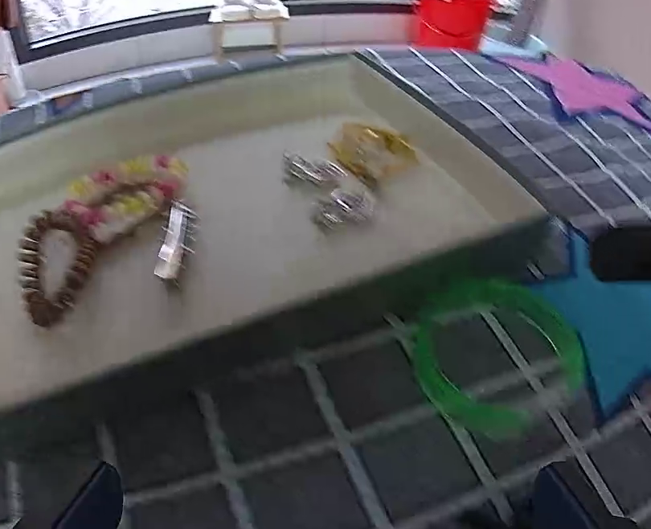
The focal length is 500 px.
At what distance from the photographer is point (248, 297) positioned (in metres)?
0.219

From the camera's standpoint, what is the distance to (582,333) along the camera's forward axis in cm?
21.6

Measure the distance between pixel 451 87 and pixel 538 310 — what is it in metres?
0.256

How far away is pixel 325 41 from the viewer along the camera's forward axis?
1.956m

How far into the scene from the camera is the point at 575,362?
19.0 cm

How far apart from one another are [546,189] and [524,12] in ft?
6.595

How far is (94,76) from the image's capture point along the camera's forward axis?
176.1 centimetres

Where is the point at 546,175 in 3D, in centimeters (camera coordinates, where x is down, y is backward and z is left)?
(-6.3, -31.2, -14.9)

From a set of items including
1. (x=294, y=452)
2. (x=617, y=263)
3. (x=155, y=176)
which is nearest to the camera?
(x=617, y=263)

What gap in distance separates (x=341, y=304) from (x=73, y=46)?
6.611 feet

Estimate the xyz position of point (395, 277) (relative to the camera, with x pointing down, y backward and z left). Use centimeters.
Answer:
(0.5, -19.3, -2.8)

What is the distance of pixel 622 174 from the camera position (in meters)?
0.327

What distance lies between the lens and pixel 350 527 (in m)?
0.151

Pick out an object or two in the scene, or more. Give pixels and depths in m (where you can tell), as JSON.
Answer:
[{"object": "pink-yellow bead bracelet", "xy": [127, 190]}, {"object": "brown bead bracelet", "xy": [56, 272]}, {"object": "silver clip", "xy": [174, 245], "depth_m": 0.233}, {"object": "yellow hair tie", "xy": [373, 146]}, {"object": "green ring", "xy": [495, 363]}]

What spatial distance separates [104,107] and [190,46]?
1.757 m

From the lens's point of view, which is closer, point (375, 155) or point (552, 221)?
point (552, 221)

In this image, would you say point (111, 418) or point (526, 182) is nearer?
point (111, 418)

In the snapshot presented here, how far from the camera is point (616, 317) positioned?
0.736 ft
